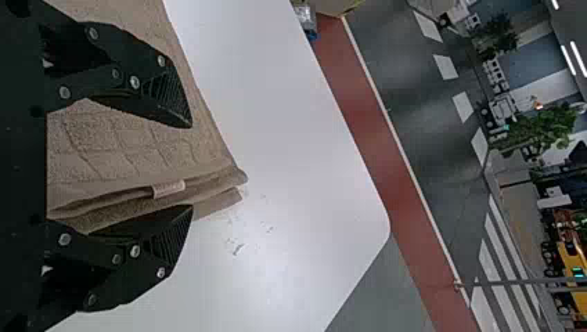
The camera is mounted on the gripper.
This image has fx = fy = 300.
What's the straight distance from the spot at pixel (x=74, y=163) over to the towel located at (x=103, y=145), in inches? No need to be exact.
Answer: 1 in
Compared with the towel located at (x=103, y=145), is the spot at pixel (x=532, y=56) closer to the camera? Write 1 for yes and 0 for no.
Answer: 0
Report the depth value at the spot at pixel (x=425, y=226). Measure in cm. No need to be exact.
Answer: 284 cm
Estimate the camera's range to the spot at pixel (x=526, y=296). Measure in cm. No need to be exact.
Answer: 476 cm
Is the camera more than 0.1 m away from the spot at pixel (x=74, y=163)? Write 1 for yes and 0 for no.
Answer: 1
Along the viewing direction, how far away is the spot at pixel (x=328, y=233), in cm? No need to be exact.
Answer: 41 cm
